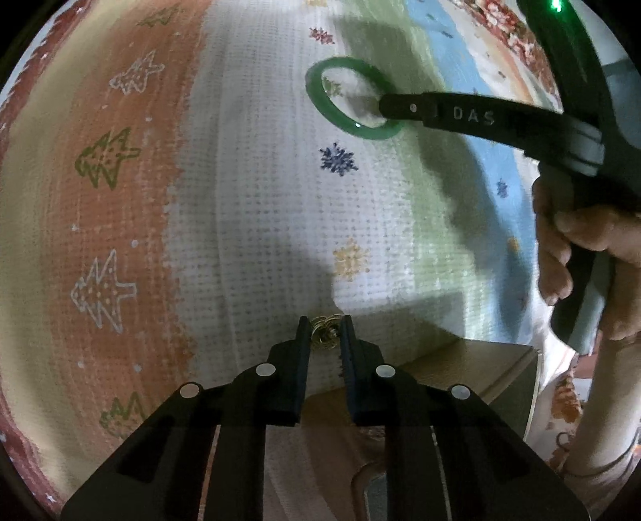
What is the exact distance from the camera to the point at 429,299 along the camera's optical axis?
0.140 metres

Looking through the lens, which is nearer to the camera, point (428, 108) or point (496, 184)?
point (428, 108)

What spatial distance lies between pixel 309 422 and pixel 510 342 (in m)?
0.210

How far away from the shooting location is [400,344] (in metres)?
0.131

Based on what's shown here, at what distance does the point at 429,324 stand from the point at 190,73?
0.204m

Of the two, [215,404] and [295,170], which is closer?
[215,404]

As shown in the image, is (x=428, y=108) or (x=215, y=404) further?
(x=428, y=108)

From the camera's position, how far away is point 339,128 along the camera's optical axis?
12.0 centimetres

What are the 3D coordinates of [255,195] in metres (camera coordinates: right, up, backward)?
(-0.031, 0.031, -0.103)

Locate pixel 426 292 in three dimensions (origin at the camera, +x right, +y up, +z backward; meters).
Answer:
(0.061, -0.016, -0.139)

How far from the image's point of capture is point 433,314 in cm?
14.1

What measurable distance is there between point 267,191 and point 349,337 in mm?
72

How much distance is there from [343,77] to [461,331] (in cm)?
19.0

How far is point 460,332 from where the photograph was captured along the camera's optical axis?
0.153 metres

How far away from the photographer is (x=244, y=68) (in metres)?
0.100

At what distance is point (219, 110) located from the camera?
0.096 m

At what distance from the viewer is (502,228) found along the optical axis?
0.588ft
